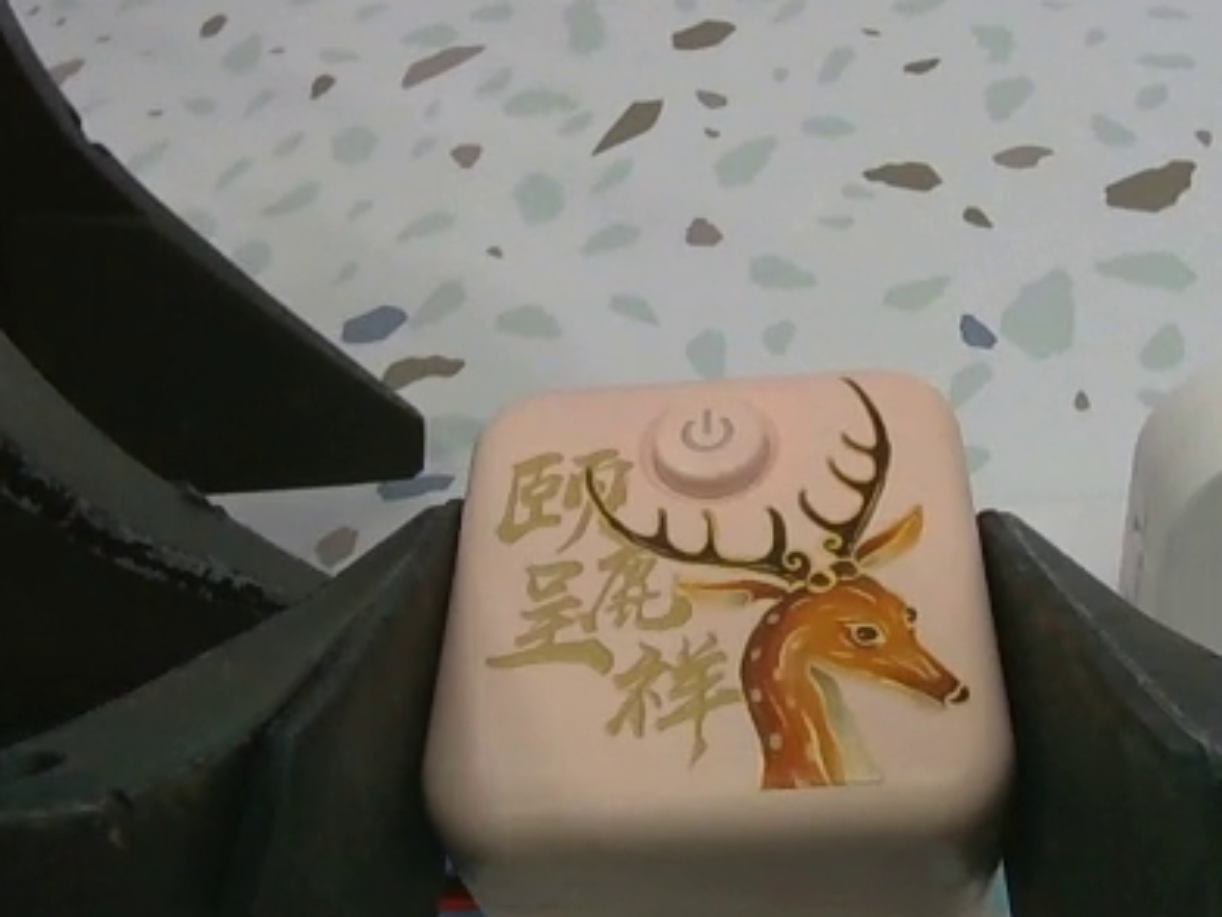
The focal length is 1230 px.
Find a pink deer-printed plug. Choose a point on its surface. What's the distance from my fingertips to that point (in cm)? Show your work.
Where the fingertips would meet: pixel (723, 547), depth: about 14.9 cm
Pink deer-printed plug: pixel (721, 737), depth: about 11.9 cm
Forward = object depth - fingertip depth = 11.9 - 14.9 = -3.0 cm
Right of the fingertips: about 0.0 cm
Down from the fingertips: about 1.5 cm
Straight-line distance = sqrt(forward^2 + right^2 + down^2) = sqrt((-3.0)^2 + 0.0^2 + 1.5^2) = 3.4 cm
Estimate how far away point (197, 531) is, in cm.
12.4
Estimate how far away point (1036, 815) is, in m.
0.117
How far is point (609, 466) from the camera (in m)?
0.138
